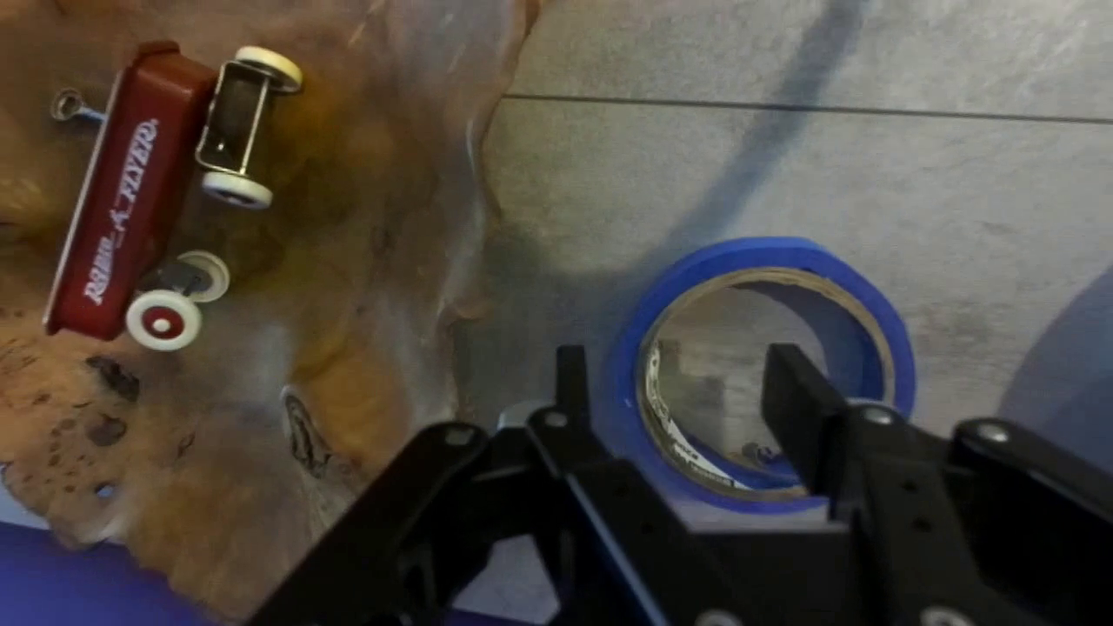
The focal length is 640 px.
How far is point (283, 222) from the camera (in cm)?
24.2
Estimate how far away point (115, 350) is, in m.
0.256
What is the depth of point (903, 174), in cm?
20.4
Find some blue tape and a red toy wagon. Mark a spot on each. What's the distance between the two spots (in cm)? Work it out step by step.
Blue tape: at (755, 253), depth ≈ 21.2 cm
Red toy wagon: at (183, 116), depth ≈ 19.0 cm
Difference in the image plane ≈ 18.1 cm
Depth difference = 21.2 − 19.0 = 2.2 cm
Distance = √(difference in the image plane² + depth difference²) = √(18.1² + 2.2²) = 18.2 cm
